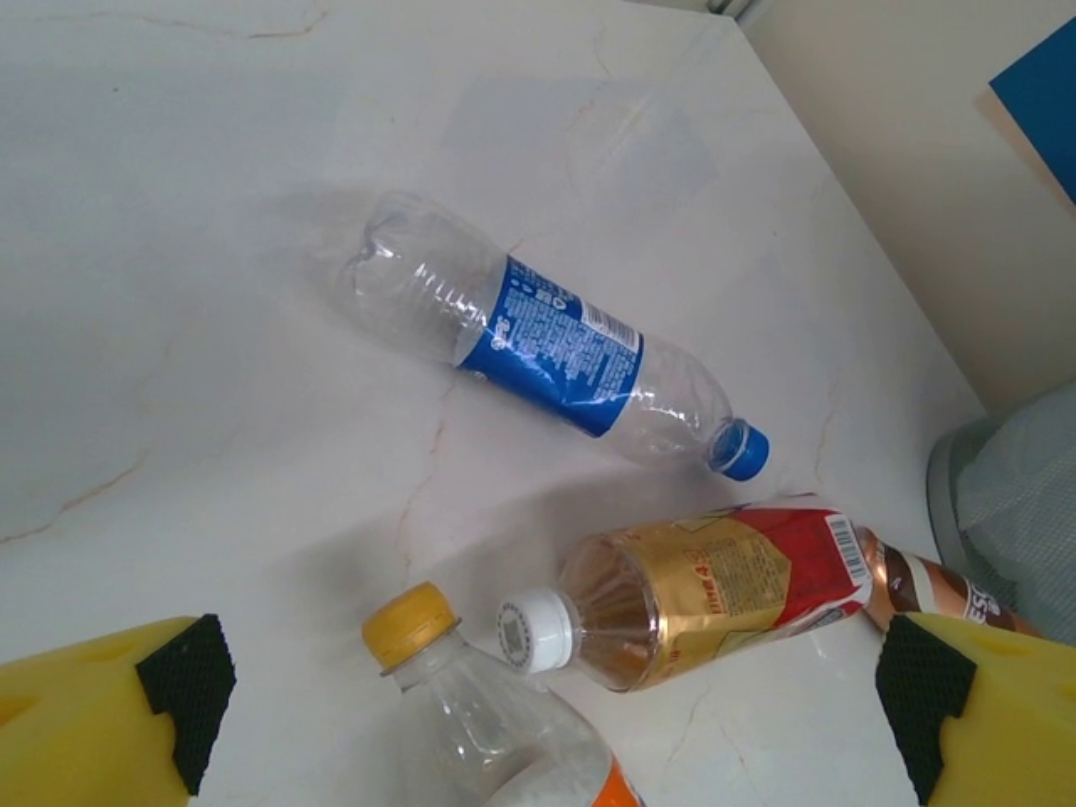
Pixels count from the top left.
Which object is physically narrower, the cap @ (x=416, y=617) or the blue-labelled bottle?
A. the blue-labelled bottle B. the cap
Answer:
B.
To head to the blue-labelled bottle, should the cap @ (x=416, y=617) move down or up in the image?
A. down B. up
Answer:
B.
